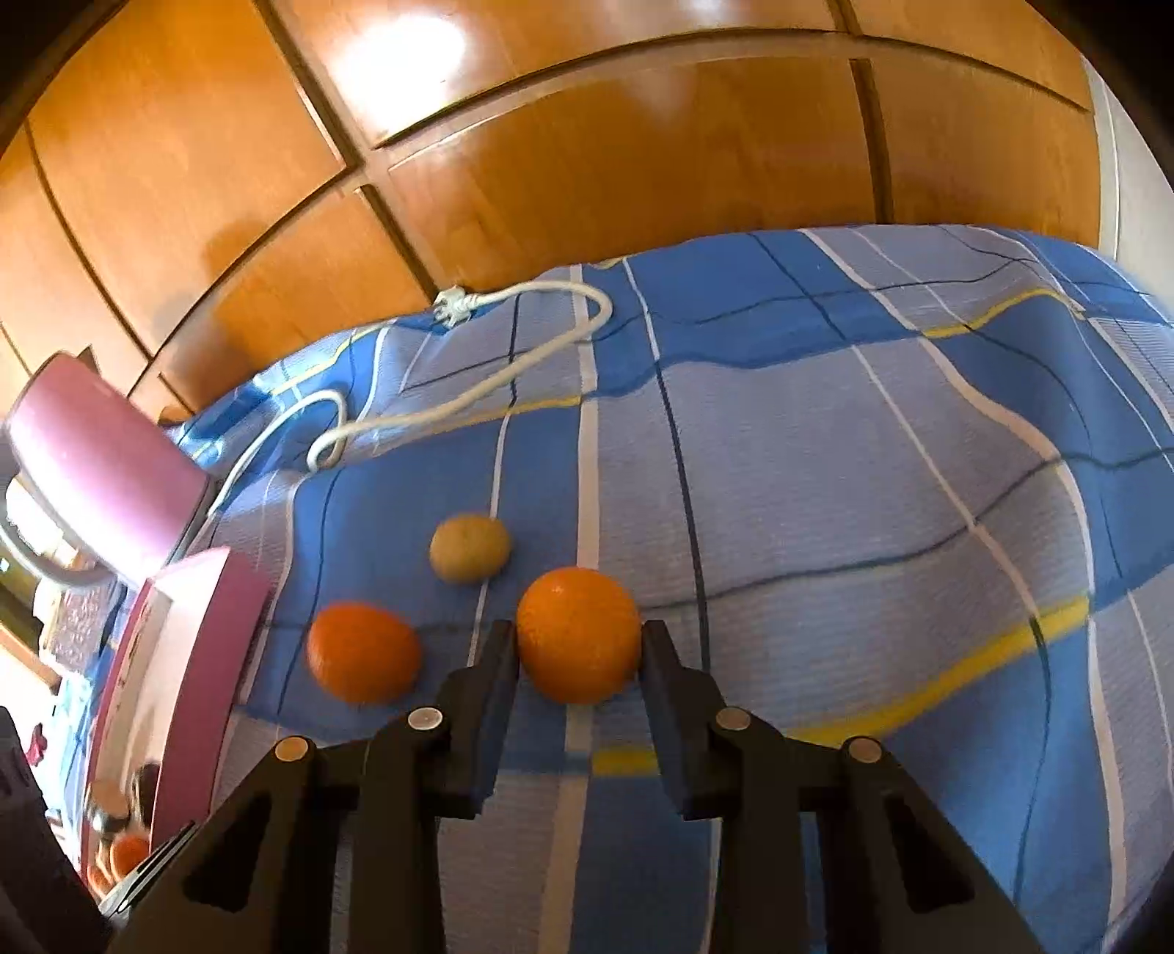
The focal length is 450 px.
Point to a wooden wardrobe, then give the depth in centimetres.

(514, 147), 24.3 cm

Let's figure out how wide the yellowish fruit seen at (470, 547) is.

3.0 cm.

